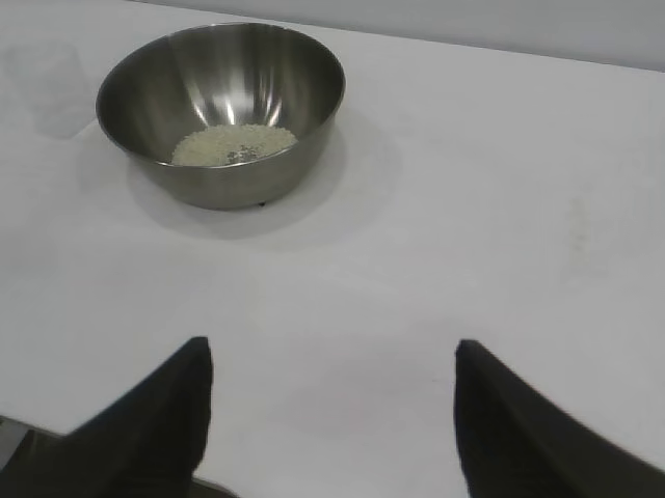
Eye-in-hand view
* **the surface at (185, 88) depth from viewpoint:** 0.54m
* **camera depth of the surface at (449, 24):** 0.69m
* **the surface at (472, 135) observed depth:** 0.54m
